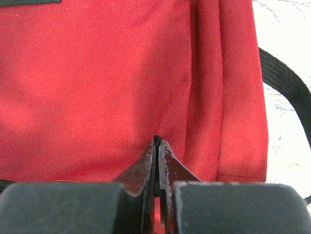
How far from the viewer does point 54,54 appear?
0.557 feet

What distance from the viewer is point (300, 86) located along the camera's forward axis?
0.623ft

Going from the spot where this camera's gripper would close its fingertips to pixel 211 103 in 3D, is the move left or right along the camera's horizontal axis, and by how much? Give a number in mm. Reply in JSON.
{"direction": "right", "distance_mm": 39}

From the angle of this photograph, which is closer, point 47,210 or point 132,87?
point 47,210

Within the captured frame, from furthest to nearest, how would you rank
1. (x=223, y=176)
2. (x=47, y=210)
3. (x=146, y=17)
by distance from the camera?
(x=223, y=176)
(x=146, y=17)
(x=47, y=210)

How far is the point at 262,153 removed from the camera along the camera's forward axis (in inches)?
6.63

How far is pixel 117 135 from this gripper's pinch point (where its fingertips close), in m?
0.03

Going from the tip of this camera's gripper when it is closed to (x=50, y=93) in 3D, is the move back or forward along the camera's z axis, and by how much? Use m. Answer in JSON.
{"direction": "forward", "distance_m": 0.021}

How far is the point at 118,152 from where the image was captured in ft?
0.54

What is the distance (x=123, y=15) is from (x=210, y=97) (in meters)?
0.09

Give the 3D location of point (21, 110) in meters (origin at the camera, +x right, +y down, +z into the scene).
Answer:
(-0.110, -0.005, 0.172)

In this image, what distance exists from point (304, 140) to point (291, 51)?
0.09 meters

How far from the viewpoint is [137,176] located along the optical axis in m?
0.08

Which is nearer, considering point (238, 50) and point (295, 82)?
point (238, 50)

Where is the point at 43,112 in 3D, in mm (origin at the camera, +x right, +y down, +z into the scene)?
(-90, -3, 171)

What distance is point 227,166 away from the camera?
0.565 ft

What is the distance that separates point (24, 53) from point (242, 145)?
191 mm

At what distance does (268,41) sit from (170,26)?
0.11 meters

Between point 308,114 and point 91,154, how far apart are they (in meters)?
0.20

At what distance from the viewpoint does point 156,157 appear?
0.397ft

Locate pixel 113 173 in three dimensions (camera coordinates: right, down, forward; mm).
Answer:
(-33, 44, 166)

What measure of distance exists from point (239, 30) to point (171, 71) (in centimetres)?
5.8

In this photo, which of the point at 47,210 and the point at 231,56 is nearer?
the point at 47,210

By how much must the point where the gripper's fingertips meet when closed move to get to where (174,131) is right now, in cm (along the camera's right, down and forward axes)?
(1.3, -0.9, 0.7)

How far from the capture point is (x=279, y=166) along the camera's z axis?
216 mm

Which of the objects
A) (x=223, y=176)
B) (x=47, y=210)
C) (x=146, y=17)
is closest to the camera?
(x=47, y=210)

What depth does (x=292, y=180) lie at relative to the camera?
214 mm
